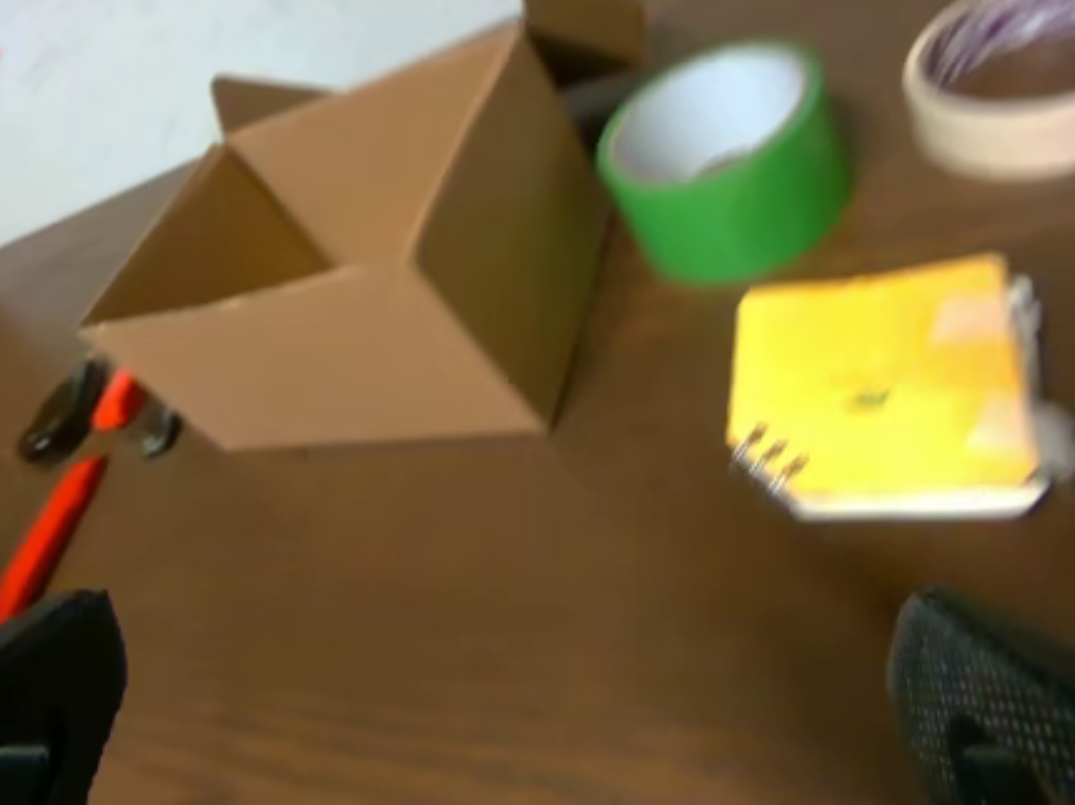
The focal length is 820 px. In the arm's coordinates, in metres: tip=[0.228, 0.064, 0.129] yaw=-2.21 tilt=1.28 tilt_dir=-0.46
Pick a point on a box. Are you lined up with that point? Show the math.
Box: at (344, 299)
Spot straight below the gripper: below the image
Gap right in the image ≈ -0.091 m
Gap up in the image ≈ 0.166 m
Image right, in the arm's axes = (cos(yaw), sin(yaw)) = (cos(-2.21), sin(-2.21)) = (-0.597, -0.803)
Image up, in the arm's axes = (-sin(yaw), cos(yaw)) = (0.803, -0.597)
Move = gap right × image right + gap up × image up = -0.091 × (-0.597, -0.803) + 0.166 × (0.803, -0.597) = (0.188, -0.026) m
Target = tip + move = (0.228, 0.064) + (0.188, -0.026) = (0.416, 0.038) m
Length of the move = √(0.188² + (-0.026)²) = 0.190 m
Lined up (within 0.02 m)? 0.190 ≥ 0.02, so no
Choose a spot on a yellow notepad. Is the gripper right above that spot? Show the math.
Yellow notepad: at (878, 379)
Spot straight below the gripper: below the image
Gap right in the image ≈ 0.055 m
Gap up in the image ≈ 0.124 m
Image right, in the arm's axes = (cos(yaw), sin(yaw)) = (cos(-2.21), sin(-2.21)) = (-0.597, -0.803)
Image up, in the arm's axes = (-sin(yaw), cos(yaw)) = (0.803, -0.597)
Move = gap right × image right + gap up × image up = 0.055 × (-0.597, -0.803) + 0.124 × (0.803, -0.597) = (0.067, -0.118) m
Target = tip + move = (0.228, 0.064) + (0.067, -0.118) = (0.295, -0.054) m
Length of the move = √(0.067² + (-0.118)²) = 0.136 m
Lined up (within 0.02 m)? 0.136 ≥ 0.02, so no
